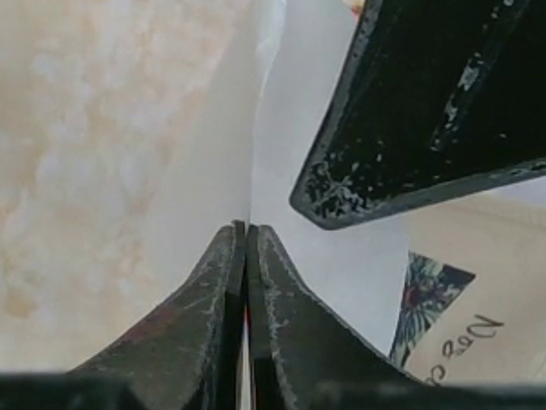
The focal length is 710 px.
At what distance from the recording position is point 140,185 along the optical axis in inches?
17.29

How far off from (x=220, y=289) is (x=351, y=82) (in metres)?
0.059

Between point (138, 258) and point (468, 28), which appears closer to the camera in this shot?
point (468, 28)

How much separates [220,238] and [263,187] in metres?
0.033

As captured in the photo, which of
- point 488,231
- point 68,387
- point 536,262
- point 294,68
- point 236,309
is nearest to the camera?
point 68,387

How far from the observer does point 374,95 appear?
0.147 m

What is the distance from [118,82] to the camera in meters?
0.421

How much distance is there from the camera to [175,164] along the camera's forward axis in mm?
454

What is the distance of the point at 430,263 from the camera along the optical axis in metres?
0.455

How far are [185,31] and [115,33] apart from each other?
5.0cm

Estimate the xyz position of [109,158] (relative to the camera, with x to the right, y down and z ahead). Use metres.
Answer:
(-0.098, -0.028, 0.424)

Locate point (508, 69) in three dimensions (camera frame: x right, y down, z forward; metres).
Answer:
(0.044, -0.025, 0.132)

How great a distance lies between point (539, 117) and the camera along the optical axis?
0.434 ft

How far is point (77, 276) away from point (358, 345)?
35.4cm

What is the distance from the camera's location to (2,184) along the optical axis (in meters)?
0.385

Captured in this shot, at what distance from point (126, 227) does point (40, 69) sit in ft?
0.355

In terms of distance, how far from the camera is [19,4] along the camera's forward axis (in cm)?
37.7

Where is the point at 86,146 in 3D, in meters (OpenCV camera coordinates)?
(-0.109, -0.035, 0.413)

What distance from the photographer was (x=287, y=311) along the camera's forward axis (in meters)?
0.102

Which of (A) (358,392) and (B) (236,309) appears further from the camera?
(B) (236,309)

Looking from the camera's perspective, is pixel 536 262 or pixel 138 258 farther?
pixel 138 258

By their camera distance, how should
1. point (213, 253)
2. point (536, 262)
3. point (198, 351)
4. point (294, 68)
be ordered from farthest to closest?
point (536, 262), point (294, 68), point (213, 253), point (198, 351)

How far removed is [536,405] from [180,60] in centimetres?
42.9
